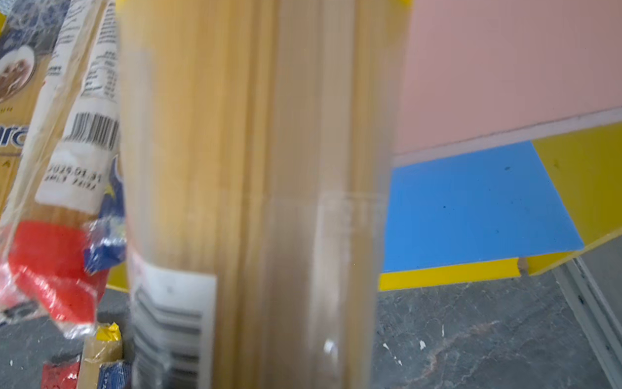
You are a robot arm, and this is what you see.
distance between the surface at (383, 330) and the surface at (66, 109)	48.8 centimeters.
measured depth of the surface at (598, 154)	35.3 centimeters.
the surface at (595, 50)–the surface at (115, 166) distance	23.6 centimeters.
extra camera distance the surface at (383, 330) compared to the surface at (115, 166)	36.8 centimeters.
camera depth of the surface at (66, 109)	17.8 centimeters.
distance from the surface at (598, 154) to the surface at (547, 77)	22.5 centimeters.
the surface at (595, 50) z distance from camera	17.8 centimeters.
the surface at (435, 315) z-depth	52.7 centimeters.
